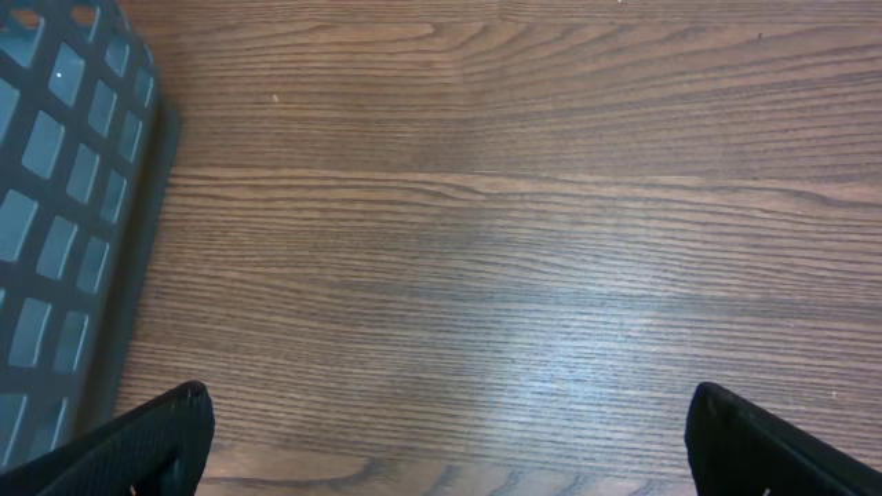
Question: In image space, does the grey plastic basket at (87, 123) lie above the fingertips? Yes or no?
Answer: Yes.

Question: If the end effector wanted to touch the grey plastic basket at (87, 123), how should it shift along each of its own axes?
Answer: It's 162 millimetres left, 35 millimetres up and 136 millimetres forward.

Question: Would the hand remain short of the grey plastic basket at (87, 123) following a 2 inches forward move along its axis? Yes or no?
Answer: Yes.

